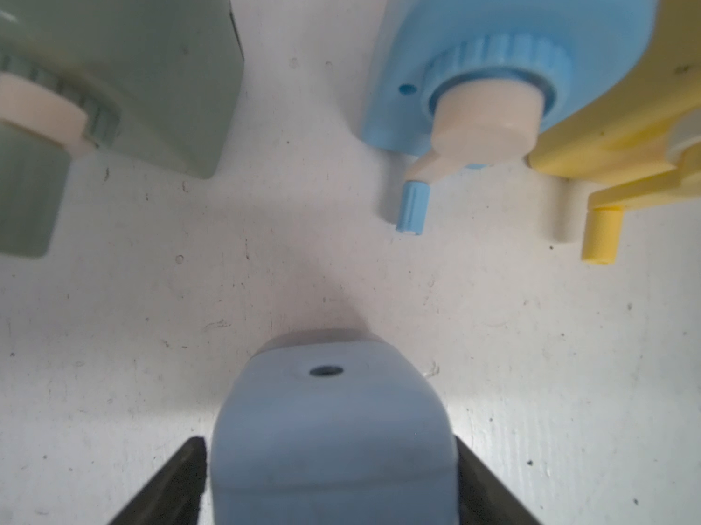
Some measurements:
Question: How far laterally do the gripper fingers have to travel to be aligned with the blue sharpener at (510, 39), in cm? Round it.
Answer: Right: 4 centimetres

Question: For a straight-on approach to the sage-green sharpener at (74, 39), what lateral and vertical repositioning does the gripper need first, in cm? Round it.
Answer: Left: 4 centimetres; up: 10 centimetres

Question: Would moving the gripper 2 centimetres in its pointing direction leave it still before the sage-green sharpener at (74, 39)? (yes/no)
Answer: No

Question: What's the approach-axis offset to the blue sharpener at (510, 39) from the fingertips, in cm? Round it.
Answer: 2 centimetres

